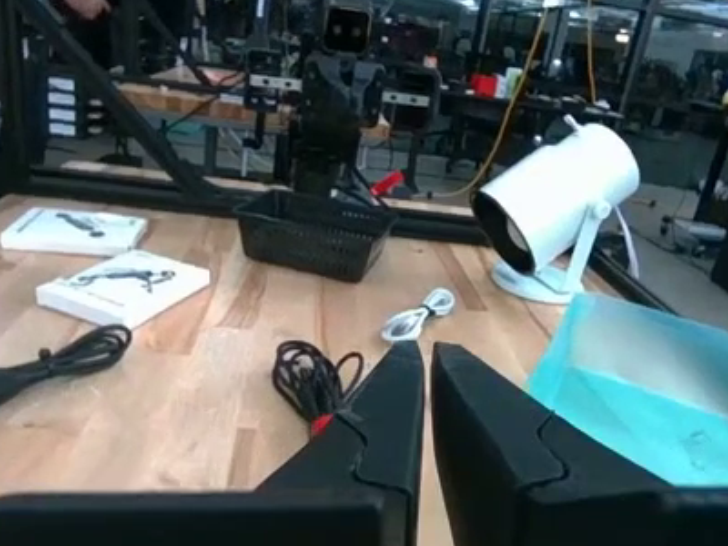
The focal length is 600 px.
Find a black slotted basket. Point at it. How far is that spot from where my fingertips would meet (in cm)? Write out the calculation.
Where the fingertips would meet: at (440, 374), depth ≈ 10.9 cm
Black slotted basket: at (313, 235), depth ≈ 59.5 cm
Forward = object depth − fingertip depth = 59.5 − 10.9 = 48.6 cm
Right of the fingertips ≈ -7.9 cm
Down from the fingertips ≈ -5.6 cm
Distance = √(forward² + right² + down²) = √(48.6² + (-7.9)² + (-5.6)²) = 49.6 cm
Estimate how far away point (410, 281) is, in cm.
63.5
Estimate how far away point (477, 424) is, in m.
0.076
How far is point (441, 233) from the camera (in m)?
0.779
